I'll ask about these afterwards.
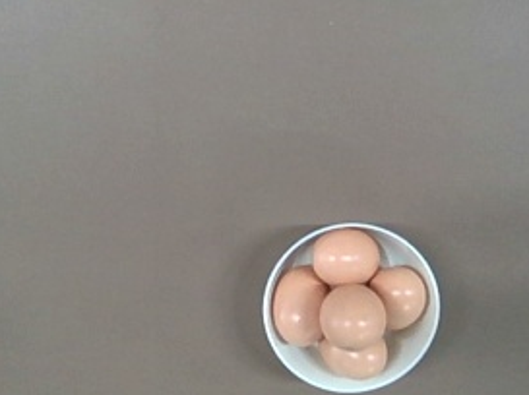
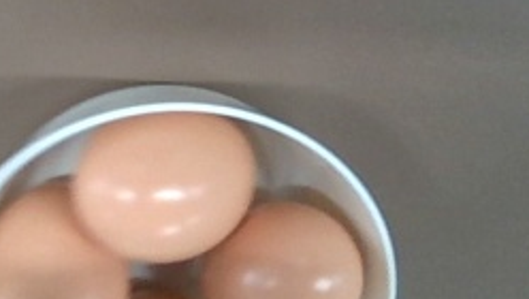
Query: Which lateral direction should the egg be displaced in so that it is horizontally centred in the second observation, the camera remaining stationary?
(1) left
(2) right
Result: 2
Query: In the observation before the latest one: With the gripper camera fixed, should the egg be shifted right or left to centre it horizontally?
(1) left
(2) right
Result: 1
